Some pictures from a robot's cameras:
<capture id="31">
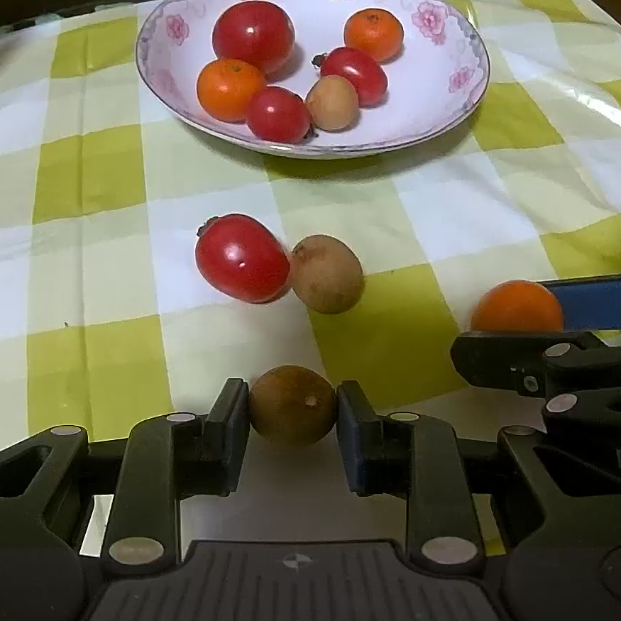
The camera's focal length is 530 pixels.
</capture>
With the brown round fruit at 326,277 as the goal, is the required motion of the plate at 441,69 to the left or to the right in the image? left
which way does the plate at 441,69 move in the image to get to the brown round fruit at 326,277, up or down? down
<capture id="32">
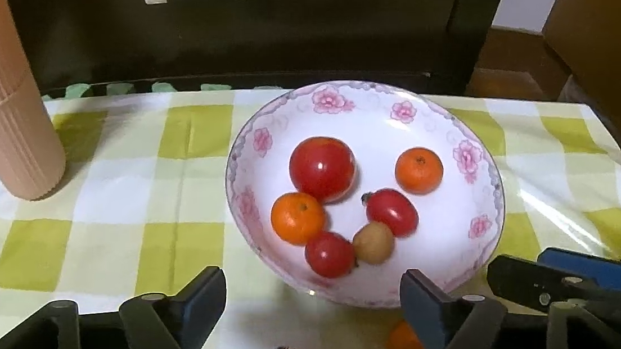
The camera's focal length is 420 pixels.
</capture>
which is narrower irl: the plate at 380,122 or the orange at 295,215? the orange
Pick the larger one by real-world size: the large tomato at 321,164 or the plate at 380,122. the plate
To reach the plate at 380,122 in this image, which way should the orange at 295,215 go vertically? up
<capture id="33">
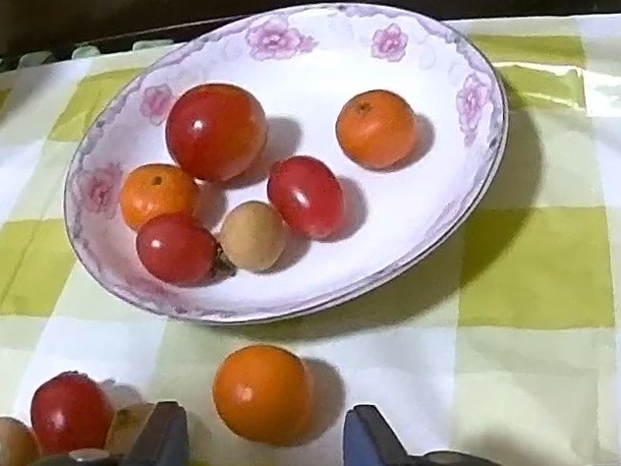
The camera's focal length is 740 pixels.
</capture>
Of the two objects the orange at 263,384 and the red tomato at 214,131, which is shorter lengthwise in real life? the orange
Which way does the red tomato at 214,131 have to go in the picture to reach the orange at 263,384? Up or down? down
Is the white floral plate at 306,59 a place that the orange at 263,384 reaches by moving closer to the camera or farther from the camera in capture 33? farther
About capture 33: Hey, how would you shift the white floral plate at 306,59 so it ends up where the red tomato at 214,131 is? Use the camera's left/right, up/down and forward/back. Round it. left by 2 inches; down by 2 inches; back by 2 inches
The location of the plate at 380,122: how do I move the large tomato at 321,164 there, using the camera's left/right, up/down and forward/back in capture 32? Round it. right by 2 inches; up by 1 inch; forward by 3 inches
